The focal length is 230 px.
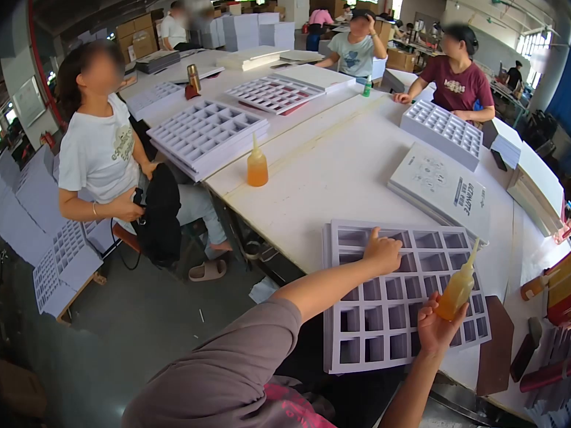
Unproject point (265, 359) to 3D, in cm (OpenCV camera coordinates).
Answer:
(-2.3, 15.8, 20.9)

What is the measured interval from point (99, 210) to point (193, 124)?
1.671ft

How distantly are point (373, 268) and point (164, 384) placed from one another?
0.412 metres

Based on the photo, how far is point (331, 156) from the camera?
0.780m

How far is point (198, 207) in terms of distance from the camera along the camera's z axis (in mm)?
909

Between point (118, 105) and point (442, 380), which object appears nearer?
point (442, 380)

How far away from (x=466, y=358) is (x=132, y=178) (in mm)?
1225

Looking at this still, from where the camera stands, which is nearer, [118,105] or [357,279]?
[357,279]

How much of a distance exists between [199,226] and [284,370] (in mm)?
1052

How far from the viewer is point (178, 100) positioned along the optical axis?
109.5 centimetres

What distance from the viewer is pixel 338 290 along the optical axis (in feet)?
1.171

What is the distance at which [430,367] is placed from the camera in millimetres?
291

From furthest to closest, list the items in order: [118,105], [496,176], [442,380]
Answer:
1. [496,176]
2. [118,105]
3. [442,380]

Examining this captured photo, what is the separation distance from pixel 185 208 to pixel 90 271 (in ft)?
3.034

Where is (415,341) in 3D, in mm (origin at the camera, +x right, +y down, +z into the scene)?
(263, 261, 349)

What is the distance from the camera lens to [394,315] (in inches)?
16.57

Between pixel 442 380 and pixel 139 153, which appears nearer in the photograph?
pixel 442 380

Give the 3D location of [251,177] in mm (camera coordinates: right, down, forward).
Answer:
(-103, -108, 667)

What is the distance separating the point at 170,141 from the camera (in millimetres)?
748

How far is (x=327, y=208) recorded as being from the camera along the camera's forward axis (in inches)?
24.97

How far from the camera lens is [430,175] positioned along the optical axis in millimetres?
678

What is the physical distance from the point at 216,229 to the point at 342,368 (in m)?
0.869

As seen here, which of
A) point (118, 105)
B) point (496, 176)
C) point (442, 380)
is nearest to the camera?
point (442, 380)
